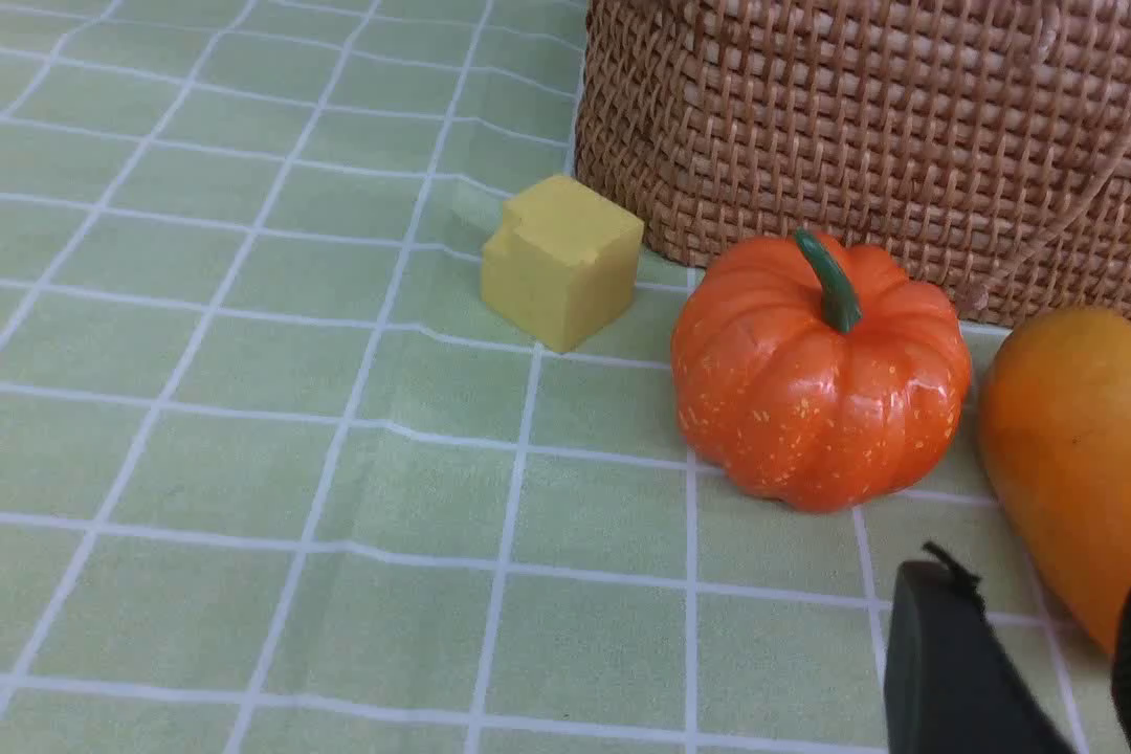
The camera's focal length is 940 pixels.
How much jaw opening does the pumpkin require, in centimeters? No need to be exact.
8 cm
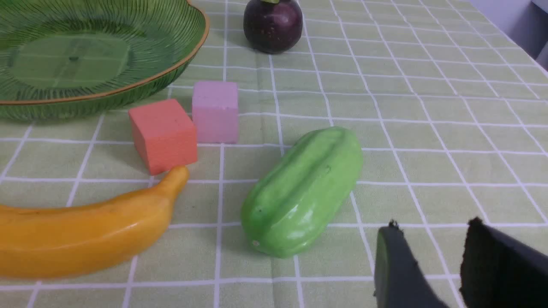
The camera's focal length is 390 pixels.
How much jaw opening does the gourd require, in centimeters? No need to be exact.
5 cm
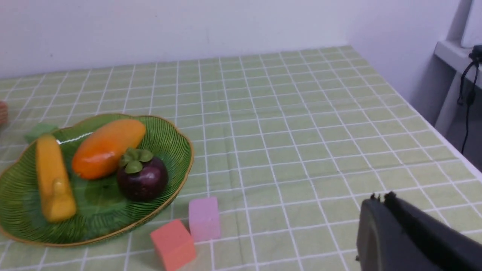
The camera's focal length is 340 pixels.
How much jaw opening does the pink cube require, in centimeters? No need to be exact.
4 cm
